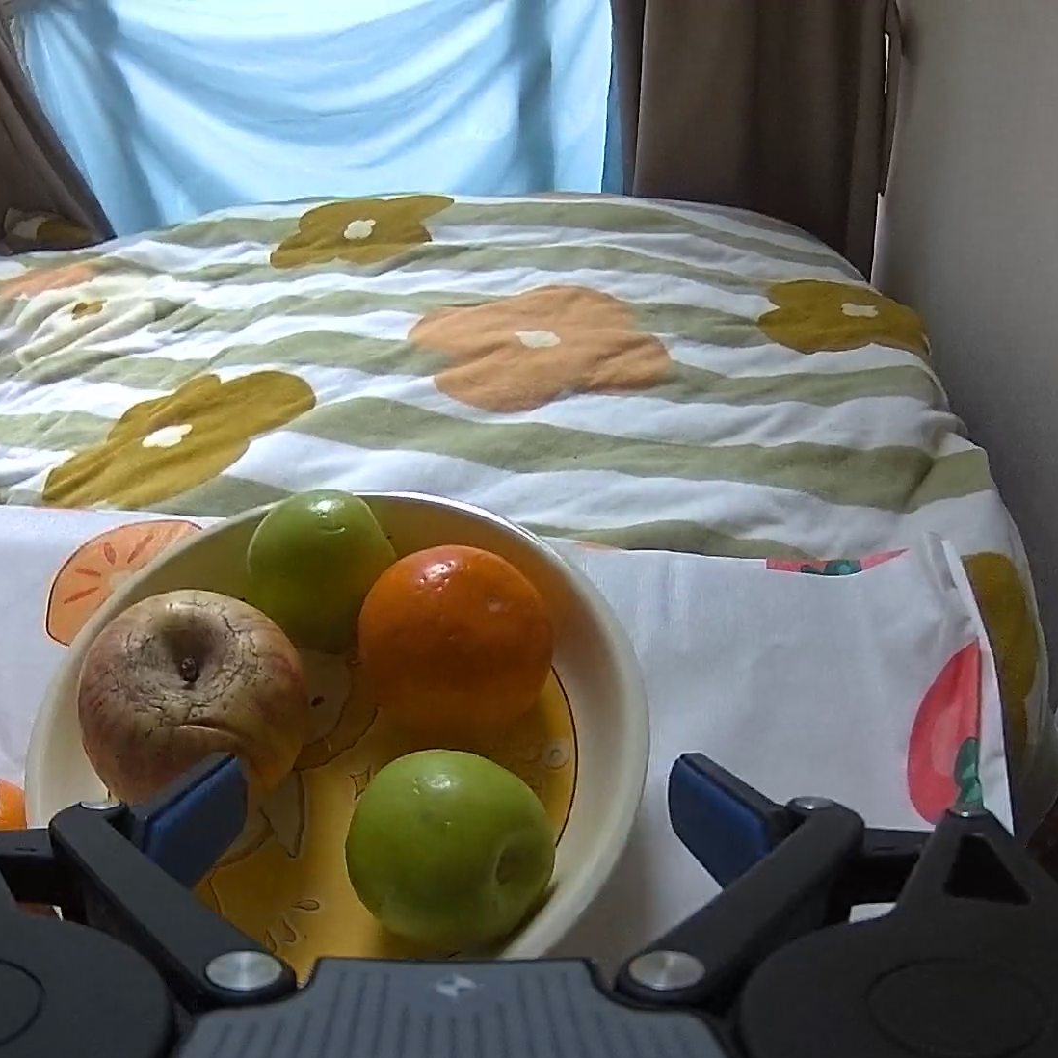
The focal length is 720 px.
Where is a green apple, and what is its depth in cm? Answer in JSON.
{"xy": [450, 846], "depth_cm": 16.0}
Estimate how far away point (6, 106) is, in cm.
110.4
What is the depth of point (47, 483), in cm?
68.8
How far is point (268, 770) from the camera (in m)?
0.188
